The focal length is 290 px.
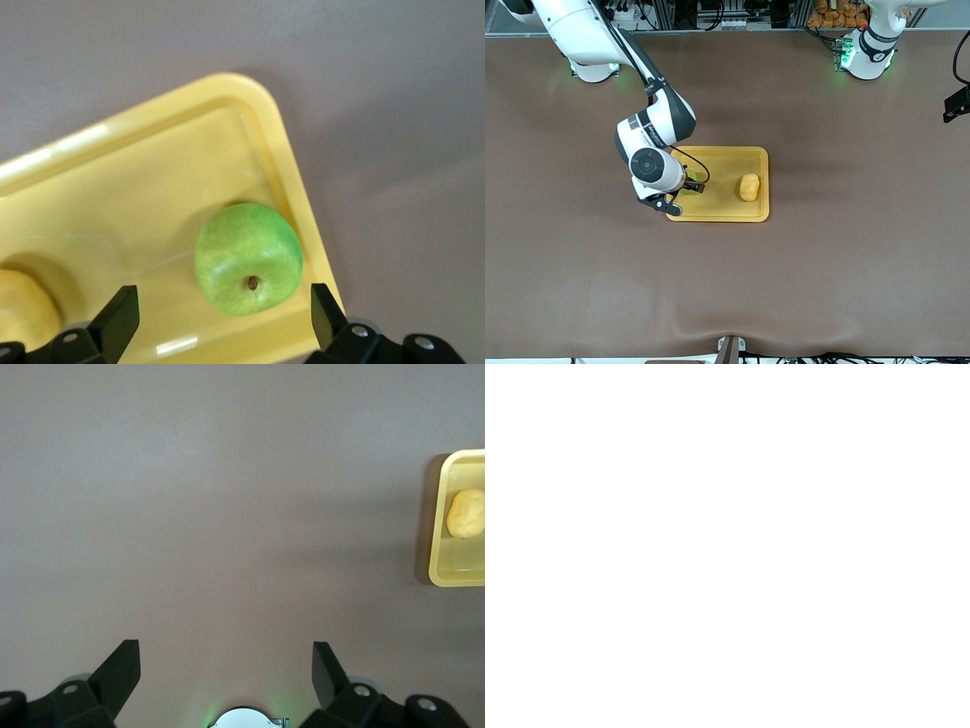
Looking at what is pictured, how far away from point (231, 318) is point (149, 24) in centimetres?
26.9

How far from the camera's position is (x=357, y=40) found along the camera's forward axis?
0.210 metres

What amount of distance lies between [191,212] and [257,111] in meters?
0.105

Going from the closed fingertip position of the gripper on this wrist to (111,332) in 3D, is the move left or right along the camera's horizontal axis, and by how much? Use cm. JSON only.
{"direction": "left", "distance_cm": 4.4}

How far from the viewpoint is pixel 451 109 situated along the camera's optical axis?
23.2cm

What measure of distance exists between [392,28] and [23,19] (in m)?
0.254

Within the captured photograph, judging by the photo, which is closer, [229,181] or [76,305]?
[229,181]

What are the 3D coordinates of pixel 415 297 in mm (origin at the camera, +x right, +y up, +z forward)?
(179, -119, 303)

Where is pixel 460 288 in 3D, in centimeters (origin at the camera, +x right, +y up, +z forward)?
(22.5, -11.0, 30.2)

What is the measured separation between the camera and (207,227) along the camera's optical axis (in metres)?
0.211

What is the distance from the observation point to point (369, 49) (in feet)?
0.699

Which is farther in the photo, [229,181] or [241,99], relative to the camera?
[229,181]

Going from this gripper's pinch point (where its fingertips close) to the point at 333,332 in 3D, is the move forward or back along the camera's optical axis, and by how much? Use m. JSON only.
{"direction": "back", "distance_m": 0.051}

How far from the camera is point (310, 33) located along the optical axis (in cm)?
20.7

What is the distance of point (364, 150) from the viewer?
241mm

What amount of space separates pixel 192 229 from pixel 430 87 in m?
0.223

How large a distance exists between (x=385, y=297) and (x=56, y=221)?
322mm

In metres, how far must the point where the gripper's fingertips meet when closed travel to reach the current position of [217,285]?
0.034

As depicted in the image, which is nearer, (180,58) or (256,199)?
(180,58)

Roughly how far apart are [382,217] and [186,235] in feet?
0.585

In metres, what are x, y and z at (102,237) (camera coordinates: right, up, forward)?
(-0.124, -0.047, 0.254)

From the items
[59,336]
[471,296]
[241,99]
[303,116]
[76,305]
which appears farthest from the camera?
[471,296]

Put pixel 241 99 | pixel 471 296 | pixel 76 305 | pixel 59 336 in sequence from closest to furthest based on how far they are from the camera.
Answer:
pixel 59 336 < pixel 241 99 < pixel 76 305 < pixel 471 296

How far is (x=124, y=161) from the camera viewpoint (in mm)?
230

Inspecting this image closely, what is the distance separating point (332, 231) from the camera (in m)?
0.268

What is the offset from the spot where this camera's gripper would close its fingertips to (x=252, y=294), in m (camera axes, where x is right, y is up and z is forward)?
(0.017, -0.016, 0.036)

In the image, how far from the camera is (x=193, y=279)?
0.906 ft
